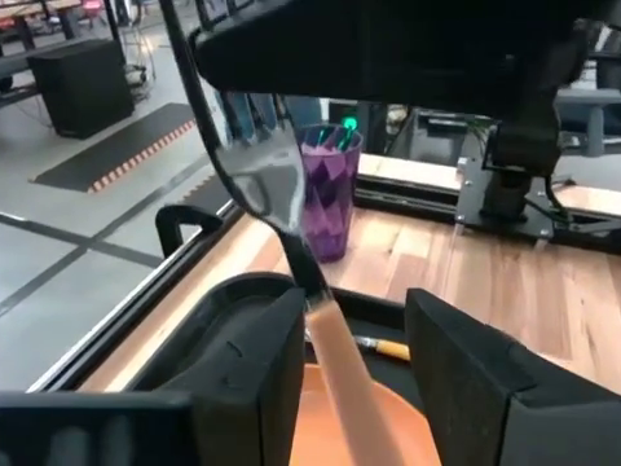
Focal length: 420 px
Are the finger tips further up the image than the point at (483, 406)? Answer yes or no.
Yes.
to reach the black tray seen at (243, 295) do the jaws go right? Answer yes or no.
No.
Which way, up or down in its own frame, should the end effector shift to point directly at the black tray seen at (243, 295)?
Down.
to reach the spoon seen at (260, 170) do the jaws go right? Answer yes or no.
No.
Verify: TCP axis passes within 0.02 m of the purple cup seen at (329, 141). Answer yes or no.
Yes.
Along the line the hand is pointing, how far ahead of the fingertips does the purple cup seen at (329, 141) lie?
0.413 m.
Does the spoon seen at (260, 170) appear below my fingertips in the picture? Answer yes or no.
No.
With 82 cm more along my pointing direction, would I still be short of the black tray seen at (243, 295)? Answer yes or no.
No.
